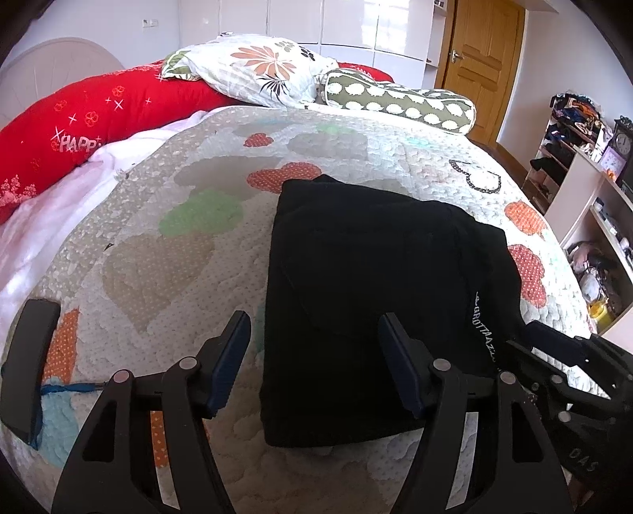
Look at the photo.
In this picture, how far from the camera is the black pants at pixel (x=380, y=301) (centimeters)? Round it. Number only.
13

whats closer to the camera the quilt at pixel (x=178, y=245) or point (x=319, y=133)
quilt at pixel (x=178, y=245)

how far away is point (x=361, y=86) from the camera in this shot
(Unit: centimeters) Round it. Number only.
47

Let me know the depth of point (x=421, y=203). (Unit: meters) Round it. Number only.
0.18

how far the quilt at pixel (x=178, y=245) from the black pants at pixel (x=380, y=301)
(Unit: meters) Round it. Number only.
0.18

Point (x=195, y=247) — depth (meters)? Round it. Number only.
0.20

